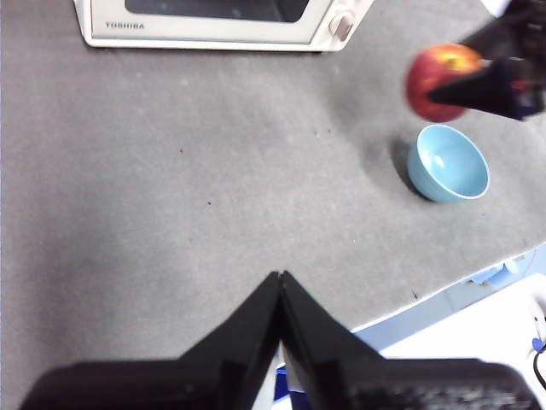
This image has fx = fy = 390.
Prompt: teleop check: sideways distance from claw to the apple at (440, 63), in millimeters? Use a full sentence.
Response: The lateral move that lines the hand up with the apple at (440, 63) is 150 millimeters to the right.

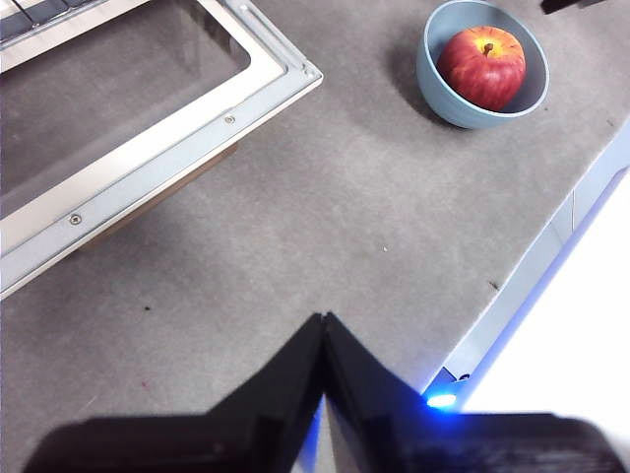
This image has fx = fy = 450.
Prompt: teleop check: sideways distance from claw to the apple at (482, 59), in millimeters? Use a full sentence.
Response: The lateral move that lines the hand up with the apple at (482, 59) is 134 millimeters to the right.

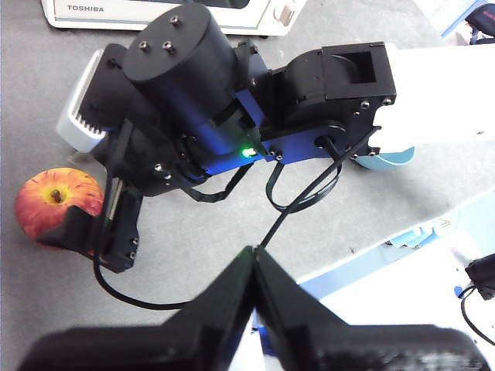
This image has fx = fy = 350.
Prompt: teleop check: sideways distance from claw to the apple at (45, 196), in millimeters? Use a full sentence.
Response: The lateral move that lines the hand up with the apple at (45, 196) is 182 millimeters to the left.

